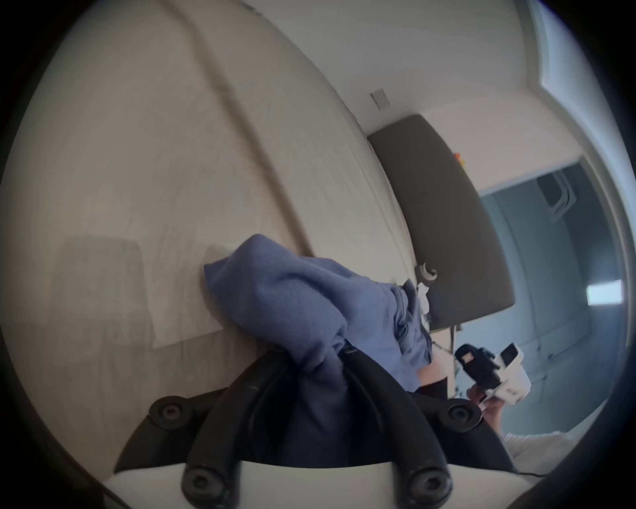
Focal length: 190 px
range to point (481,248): 0.73 m
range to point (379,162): 1.07 m
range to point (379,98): 1.00 m
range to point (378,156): 1.21 m
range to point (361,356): 0.08 m
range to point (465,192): 0.81 m
